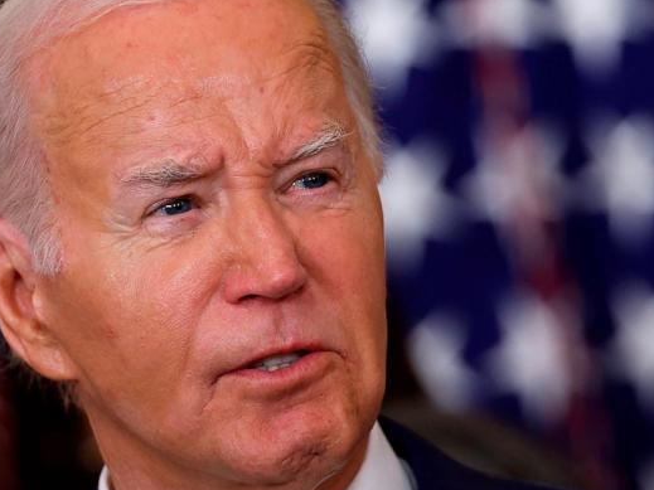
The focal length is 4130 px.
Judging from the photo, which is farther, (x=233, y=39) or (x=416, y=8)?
(x=416, y=8)

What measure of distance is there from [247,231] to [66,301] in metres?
0.35

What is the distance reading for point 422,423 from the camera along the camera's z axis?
6.97 metres

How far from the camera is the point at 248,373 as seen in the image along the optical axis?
14.9 feet

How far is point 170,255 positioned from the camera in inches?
180

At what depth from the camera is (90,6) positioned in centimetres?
467

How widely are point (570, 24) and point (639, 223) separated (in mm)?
438

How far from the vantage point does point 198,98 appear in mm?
4572

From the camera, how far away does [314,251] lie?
182 inches

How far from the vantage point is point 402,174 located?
8.60 meters

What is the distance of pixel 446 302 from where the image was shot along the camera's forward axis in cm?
867

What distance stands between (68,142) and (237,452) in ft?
1.41

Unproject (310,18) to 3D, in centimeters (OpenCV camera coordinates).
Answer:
(-2, -27, 483)

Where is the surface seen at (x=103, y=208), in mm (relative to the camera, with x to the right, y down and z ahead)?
(-251, -41, 4647)

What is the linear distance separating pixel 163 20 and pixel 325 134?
23 centimetres

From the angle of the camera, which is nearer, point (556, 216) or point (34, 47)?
point (34, 47)

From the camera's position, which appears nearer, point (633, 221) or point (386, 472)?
point (386, 472)

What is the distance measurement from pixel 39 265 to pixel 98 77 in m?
0.31

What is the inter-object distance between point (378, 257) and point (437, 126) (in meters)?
3.83

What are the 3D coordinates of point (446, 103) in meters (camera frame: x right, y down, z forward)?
(0.25, -0.29, 8.59)

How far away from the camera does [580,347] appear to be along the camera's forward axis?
28.0 ft
